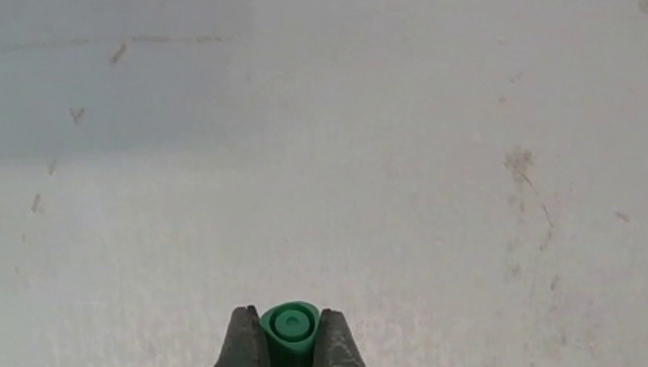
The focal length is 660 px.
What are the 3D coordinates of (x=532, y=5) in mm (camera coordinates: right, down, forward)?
(67, -57, 222)

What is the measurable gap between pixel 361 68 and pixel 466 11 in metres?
0.039

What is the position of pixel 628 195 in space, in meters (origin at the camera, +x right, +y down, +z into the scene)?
(0.117, 0.005, 0.256)

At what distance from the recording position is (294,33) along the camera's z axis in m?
0.195

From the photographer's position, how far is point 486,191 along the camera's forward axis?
0.759 ft

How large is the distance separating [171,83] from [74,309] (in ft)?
0.234

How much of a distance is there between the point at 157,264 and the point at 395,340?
0.294 feet

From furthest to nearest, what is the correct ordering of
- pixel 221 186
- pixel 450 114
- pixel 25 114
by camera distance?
pixel 450 114 → pixel 221 186 → pixel 25 114

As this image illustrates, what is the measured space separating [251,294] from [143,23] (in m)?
0.087

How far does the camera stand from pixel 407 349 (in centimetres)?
23.5

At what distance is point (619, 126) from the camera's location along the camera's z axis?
246mm

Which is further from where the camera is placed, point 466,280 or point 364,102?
point 466,280

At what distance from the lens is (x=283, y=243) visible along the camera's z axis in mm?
208

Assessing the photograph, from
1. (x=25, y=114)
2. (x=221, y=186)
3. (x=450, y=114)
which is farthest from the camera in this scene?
(x=450, y=114)

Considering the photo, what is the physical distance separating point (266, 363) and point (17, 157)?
106mm

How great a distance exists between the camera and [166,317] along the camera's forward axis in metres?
0.199

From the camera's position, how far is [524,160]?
235 millimetres

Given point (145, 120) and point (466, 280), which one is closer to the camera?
point (145, 120)

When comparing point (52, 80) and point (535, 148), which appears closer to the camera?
point (52, 80)

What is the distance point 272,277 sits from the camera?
0.686 feet

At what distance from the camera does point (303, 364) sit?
104 mm

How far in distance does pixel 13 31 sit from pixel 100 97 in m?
0.026

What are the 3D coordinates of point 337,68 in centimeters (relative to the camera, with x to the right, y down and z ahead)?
(0.4, -3.4, 20.2)
